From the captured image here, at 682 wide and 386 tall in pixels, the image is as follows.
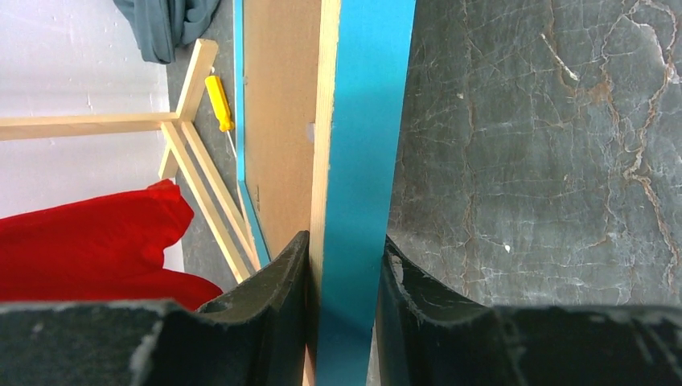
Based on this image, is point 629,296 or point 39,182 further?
point 39,182

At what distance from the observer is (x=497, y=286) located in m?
0.241

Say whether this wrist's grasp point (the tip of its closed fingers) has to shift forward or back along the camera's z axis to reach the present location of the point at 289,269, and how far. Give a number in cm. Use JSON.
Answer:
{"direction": "back", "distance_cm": 5.2}

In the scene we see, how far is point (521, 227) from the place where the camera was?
0.222 meters

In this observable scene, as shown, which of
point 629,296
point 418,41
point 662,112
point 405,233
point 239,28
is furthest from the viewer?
point 239,28

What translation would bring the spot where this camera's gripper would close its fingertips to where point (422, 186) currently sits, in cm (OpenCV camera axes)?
(6.0, -2.4, 11.8)

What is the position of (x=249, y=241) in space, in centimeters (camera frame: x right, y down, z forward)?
(-11.9, 5.8, 42.6)

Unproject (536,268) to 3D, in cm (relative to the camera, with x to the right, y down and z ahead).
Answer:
(12.2, 4.7, 22.1)

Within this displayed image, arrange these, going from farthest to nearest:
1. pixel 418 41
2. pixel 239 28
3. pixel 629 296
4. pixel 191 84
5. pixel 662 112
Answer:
pixel 191 84, pixel 239 28, pixel 418 41, pixel 629 296, pixel 662 112

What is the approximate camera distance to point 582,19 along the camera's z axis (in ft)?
0.590

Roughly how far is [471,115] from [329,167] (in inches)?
6.71

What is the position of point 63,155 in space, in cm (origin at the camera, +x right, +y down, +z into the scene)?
(-41.7, -5.7, 50.6)

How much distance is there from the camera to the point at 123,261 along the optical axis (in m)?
0.339

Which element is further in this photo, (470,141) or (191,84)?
(191,84)

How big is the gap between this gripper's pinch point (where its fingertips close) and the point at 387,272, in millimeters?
54

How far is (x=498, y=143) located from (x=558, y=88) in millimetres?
45

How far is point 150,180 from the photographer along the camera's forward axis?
1.977 feet

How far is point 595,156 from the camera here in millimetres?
188

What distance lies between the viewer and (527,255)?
0.223 m

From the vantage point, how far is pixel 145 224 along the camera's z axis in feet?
1.139

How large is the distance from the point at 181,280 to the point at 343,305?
1.182ft

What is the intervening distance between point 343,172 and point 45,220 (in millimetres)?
282

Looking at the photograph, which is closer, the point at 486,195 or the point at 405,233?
the point at 486,195

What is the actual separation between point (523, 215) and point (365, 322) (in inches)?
6.20

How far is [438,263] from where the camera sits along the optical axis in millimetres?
271

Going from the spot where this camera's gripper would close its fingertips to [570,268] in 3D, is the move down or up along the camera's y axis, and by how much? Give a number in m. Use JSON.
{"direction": "down", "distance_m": 0.027}

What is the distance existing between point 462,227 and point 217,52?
361 millimetres
